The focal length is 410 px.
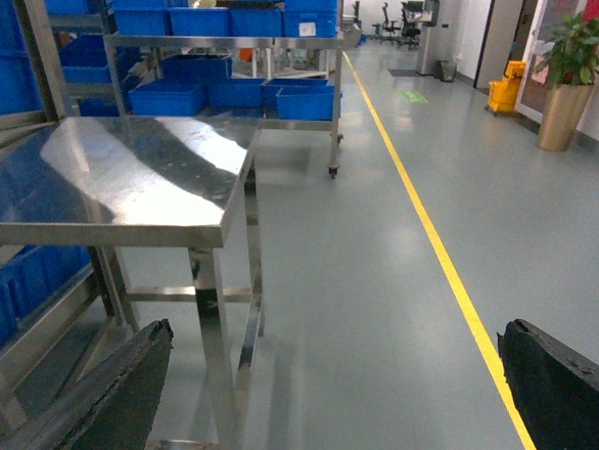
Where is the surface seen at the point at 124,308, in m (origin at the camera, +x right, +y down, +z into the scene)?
(-0.614, 0.293, 1.422)

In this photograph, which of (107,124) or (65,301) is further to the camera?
(65,301)

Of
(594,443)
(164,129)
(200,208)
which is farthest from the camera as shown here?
(164,129)

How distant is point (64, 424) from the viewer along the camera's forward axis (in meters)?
0.063

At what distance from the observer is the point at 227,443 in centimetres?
87.0

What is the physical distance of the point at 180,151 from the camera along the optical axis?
89.4 centimetres

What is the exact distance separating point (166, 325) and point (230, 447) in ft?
3.009

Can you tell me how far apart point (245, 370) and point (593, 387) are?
1.111 metres

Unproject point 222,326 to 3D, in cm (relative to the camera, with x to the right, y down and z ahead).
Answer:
(-13.2, 17.4, 69.5)

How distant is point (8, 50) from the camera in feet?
3.359

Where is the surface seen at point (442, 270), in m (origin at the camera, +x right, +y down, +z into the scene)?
(0.657, 0.211, 1.892)

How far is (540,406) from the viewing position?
86 millimetres

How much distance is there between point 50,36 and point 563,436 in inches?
50.95

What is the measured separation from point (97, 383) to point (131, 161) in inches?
33.03

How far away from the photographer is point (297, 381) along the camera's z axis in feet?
4.303

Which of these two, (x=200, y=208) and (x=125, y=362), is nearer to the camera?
(x=125, y=362)

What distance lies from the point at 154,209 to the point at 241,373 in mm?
625

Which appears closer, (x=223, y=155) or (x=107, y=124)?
(x=223, y=155)

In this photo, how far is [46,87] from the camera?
3.551 feet

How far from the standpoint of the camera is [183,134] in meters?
1.006

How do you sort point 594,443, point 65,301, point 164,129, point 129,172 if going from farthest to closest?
1. point 65,301
2. point 164,129
3. point 129,172
4. point 594,443

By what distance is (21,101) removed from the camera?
1079 millimetres

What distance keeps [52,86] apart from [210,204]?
2.442 feet
